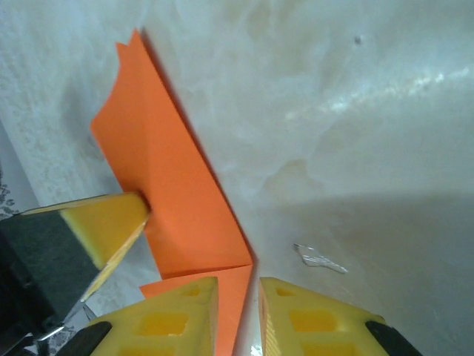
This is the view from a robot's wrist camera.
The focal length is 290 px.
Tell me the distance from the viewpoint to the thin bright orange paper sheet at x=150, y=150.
~0.136 m.
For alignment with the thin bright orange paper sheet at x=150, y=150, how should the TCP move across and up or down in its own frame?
Left 0.041 m, up 0.026 m.
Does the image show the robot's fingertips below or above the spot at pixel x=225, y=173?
Below.
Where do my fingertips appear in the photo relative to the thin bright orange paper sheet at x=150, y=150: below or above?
Below.
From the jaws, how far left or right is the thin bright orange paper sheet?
Left 0.041 m.
